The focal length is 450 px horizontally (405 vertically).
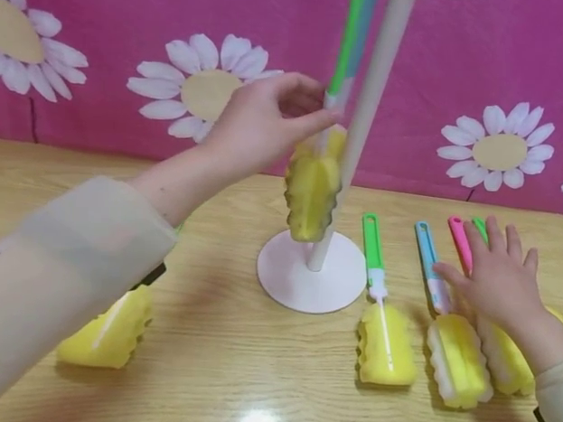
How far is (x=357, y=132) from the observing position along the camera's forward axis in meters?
0.40

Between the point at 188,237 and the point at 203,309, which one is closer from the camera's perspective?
the point at 203,309

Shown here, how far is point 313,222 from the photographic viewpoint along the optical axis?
0.42 m

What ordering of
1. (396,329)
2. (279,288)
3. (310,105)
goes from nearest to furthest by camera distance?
1. (310,105)
2. (396,329)
3. (279,288)

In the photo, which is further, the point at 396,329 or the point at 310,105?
the point at 396,329

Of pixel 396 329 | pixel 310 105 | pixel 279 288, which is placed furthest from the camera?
pixel 279 288

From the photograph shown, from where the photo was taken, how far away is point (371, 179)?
698mm

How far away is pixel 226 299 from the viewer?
1.791ft

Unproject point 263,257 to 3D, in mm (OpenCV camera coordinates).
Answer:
(-20, 62, 584)

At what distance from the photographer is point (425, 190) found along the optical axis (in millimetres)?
689

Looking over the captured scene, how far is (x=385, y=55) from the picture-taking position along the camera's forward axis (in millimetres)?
335

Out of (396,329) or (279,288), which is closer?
(396,329)

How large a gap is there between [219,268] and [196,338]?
93mm

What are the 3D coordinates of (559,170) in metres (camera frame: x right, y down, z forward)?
(0.429, -0.066, 0.634)

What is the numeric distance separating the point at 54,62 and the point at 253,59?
215 millimetres

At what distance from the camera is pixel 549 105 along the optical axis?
21.48 inches

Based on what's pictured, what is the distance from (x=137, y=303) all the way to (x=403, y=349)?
272 millimetres

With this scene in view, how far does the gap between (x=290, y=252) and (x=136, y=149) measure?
0.876ft

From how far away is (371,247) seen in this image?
0.61 metres

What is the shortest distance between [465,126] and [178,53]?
375 millimetres

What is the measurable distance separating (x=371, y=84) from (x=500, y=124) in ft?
0.97

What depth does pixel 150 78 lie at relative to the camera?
1.799 ft

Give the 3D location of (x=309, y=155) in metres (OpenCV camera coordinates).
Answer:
(0.024, -0.054, 0.397)
